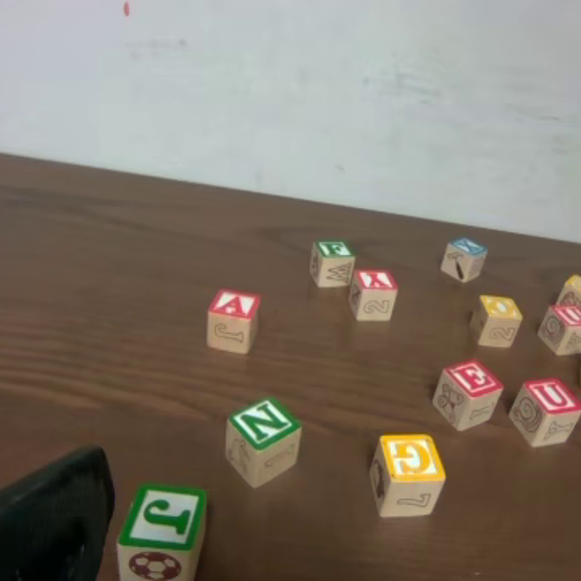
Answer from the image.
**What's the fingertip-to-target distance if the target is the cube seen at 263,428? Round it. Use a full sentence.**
The distance from the fingertips to the cube seen at 263,428 is 0.19m.

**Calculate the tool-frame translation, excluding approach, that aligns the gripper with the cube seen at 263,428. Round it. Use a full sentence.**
To line the gripper up with the cube seen at 263,428 in its own frame, it should move 0.05m left and 0.11m down.

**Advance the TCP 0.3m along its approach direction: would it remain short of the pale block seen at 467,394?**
no

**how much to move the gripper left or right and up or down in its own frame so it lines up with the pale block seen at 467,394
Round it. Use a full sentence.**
Aligning the claw with the pale block seen at 467,394 in the gripper's frame takes 0.07m right and 0.13m down.

